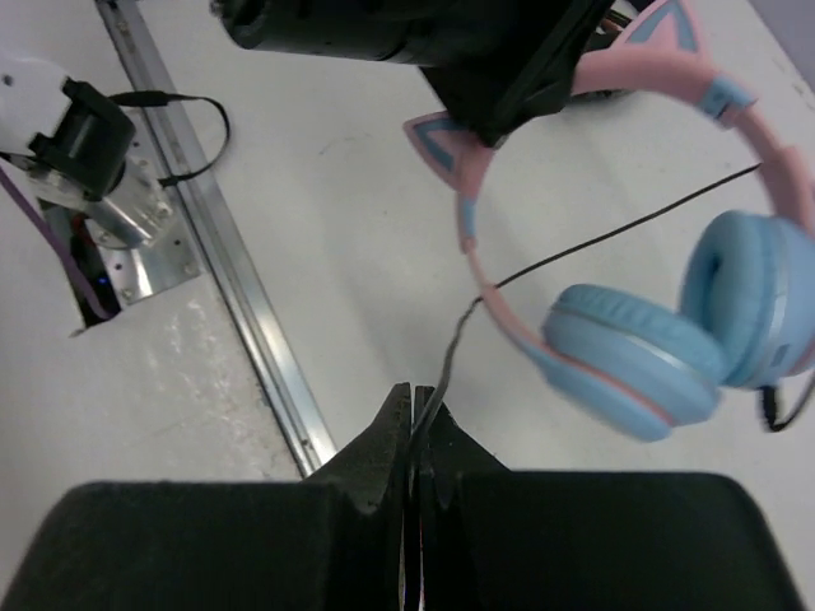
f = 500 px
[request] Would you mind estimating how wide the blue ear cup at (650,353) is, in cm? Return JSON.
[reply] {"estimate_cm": 6.2}
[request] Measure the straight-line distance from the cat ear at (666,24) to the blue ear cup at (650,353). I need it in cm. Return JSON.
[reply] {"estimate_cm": 17.6}
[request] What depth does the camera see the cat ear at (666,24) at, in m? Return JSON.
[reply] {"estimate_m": 0.263}
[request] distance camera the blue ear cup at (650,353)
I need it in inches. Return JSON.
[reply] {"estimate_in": 9.2}
